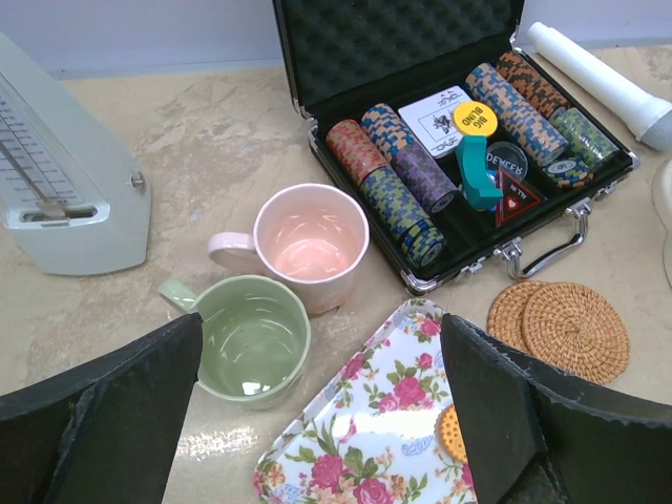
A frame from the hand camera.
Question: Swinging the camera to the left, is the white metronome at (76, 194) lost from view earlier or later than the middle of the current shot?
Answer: later

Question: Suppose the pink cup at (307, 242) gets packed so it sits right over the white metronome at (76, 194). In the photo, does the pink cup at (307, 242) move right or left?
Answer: left

